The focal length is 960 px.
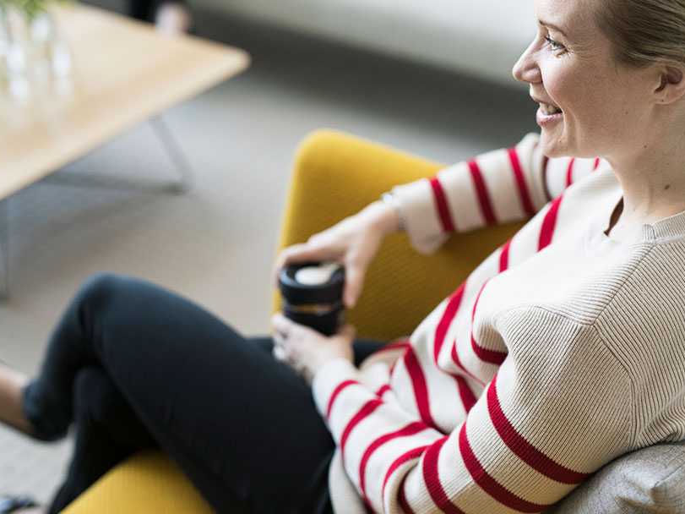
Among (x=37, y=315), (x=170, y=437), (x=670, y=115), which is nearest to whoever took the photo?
(x=670, y=115)

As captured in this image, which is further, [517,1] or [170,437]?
[517,1]

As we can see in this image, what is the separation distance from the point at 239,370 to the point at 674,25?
576 millimetres

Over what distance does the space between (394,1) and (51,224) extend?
1084mm

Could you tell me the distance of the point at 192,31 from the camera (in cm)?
310

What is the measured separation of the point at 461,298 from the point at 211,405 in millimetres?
290

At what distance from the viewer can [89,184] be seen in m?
2.34

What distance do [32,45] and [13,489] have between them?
3.17 ft

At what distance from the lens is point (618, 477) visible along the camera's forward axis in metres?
0.77

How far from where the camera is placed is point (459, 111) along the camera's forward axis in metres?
2.80

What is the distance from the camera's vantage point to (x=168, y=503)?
1070mm

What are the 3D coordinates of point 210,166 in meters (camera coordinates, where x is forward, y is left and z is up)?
(2.45, 0.34, 0.23)

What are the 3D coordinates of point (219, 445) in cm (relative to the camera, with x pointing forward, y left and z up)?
(101, 13, -20)

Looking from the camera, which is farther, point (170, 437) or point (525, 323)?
point (170, 437)

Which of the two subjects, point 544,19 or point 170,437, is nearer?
point 544,19

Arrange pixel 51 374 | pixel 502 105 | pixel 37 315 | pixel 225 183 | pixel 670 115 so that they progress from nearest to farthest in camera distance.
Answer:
pixel 670 115
pixel 51 374
pixel 37 315
pixel 225 183
pixel 502 105

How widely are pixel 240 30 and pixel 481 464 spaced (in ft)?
8.43

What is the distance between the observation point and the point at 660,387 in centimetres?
76

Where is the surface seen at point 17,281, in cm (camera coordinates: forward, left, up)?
(202, 68, -5)

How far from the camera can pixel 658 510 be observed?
74 cm

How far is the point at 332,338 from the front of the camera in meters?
1.14

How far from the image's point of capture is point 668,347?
75cm

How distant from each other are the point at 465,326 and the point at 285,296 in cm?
29
